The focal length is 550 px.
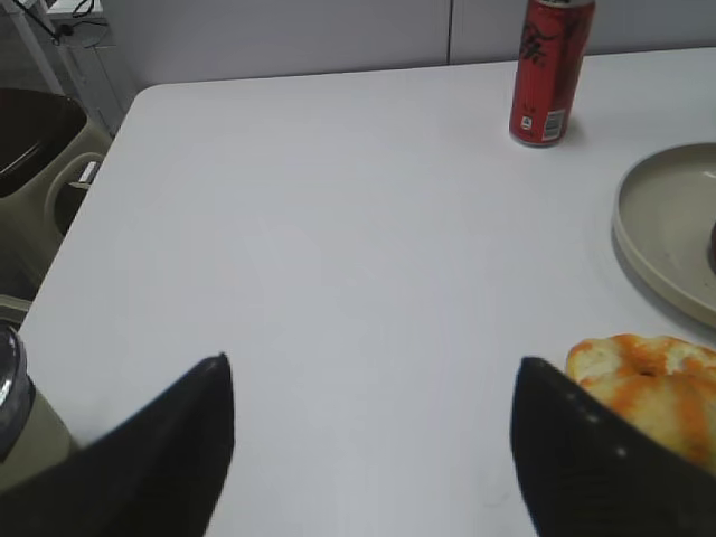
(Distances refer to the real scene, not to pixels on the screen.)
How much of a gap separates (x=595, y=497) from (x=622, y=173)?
46.4cm

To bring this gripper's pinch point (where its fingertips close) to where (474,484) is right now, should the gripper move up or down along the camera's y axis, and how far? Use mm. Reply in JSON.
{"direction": "down", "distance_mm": 101}

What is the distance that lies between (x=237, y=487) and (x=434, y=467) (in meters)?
0.119

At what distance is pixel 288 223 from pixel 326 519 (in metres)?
0.249

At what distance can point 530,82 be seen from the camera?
491 millimetres

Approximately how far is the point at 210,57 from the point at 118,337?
0.379 metres

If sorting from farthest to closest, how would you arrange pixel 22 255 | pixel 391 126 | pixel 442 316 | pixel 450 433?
pixel 22 255 → pixel 391 126 → pixel 442 316 → pixel 450 433

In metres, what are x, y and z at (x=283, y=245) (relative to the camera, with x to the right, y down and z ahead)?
(-0.063, -0.004, 0.467)

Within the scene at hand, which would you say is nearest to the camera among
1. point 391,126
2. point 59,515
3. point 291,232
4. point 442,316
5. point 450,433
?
point 59,515

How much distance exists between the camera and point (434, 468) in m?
0.330

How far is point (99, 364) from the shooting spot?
0.403m

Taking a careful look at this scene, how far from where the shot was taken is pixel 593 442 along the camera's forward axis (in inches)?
3.34

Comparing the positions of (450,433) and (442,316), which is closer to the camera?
(450,433)

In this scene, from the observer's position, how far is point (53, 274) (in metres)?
0.466

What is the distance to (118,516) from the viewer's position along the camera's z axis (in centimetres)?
6.7

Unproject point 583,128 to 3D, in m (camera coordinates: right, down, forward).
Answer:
(0.222, -0.120, 0.545)

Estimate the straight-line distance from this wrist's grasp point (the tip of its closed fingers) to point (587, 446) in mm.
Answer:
48

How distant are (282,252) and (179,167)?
0.565 feet

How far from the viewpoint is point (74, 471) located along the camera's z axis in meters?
0.074

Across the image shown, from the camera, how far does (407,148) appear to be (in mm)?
544

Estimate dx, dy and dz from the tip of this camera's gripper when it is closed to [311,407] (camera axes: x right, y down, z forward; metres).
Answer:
(-0.033, 0.069, 0.243)

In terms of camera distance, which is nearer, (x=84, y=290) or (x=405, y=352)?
(x=405, y=352)

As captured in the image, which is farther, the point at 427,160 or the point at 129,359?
the point at 427,160

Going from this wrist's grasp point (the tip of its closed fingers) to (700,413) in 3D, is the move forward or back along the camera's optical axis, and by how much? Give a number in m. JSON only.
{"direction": "forward", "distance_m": 0.159}

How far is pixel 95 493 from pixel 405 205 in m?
0.430

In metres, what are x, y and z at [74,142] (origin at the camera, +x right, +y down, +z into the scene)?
(-0.468, -0.178, 0.916)

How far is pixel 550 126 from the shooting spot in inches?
20.23
